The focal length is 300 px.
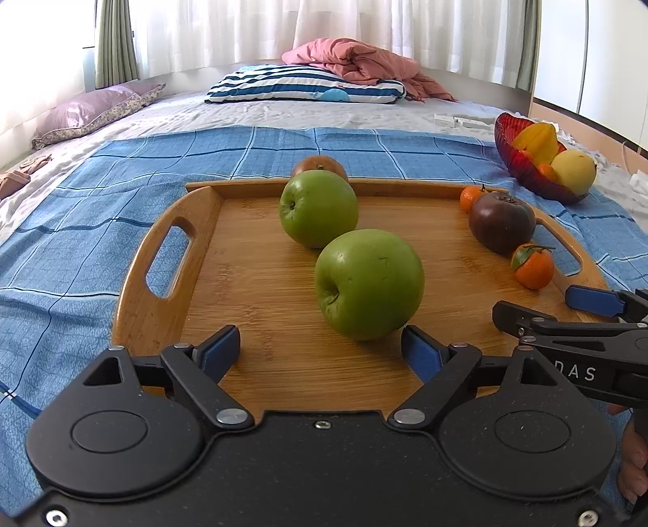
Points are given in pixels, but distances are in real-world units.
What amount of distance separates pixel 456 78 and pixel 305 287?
1716 mm

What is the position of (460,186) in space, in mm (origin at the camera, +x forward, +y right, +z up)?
(319, 160, 80)

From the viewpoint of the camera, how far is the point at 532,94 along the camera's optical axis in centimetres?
122.2

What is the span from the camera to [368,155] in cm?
43.7

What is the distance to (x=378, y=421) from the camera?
59 millimetres

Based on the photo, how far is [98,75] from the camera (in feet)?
3.153

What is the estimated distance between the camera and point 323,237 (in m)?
0.216

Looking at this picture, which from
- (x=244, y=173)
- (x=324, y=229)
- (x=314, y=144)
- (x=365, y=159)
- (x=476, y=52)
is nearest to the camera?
(x=324, y=229)

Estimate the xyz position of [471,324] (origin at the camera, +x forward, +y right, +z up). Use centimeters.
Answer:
(18.1, 9.9, -4.6)

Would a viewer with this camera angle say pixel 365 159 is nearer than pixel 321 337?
No

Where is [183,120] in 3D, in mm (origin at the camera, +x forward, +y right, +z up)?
(719, -389, 377)

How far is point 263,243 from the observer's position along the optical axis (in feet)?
0.791

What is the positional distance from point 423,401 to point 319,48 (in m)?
1.172

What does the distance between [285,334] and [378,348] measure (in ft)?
0.179

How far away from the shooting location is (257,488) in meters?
0.039

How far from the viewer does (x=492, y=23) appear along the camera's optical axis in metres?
1.122

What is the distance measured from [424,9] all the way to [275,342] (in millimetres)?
1730

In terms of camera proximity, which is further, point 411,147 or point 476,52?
point 476,52

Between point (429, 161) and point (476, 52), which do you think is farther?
point (476, 52)

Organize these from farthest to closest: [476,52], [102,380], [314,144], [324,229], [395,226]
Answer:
[476,52] > [314,144] > [395,226] > [324,229] > [102,380]

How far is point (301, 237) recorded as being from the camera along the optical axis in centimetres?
21.7

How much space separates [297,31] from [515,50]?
4.168 feet

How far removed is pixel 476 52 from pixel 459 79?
0.705ft
